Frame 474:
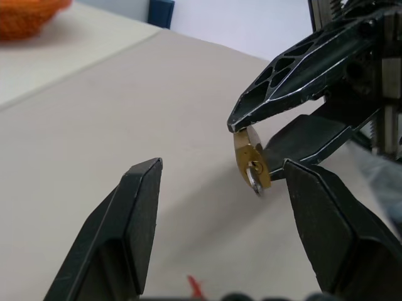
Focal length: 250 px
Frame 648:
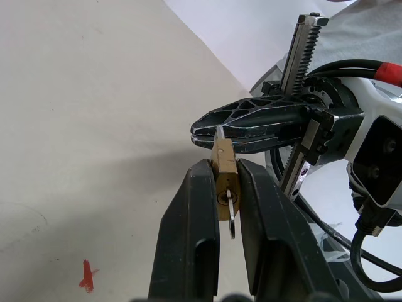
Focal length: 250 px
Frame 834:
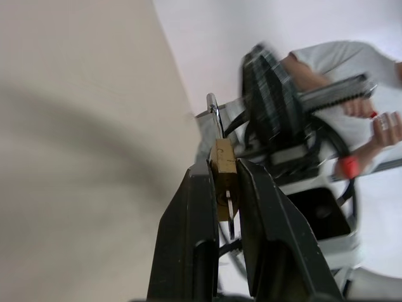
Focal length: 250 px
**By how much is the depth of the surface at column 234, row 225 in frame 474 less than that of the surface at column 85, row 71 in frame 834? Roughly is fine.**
5 cm

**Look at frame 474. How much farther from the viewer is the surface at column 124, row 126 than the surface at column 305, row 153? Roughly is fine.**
13 cm

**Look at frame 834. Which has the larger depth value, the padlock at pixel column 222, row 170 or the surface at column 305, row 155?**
the surface at column 305, row 155

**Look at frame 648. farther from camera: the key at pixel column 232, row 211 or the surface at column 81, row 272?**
the surface at column 81, row 272

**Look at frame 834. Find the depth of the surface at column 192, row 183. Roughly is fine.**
8 cm

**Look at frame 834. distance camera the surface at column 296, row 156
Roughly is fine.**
14 cm

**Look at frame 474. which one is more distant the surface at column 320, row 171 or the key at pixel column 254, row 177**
the key at pixel column 254, row 177

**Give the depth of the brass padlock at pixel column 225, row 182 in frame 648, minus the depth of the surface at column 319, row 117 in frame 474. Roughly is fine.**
-3 cm

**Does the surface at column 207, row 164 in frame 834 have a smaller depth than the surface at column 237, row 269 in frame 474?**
yep

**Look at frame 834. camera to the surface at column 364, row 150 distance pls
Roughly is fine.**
89 cm

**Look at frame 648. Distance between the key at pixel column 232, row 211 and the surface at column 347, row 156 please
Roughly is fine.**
11 cm

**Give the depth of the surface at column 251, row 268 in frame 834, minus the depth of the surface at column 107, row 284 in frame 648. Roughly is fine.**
-6 cm

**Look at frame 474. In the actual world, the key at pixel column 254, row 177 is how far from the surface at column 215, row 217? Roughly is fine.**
9 cm

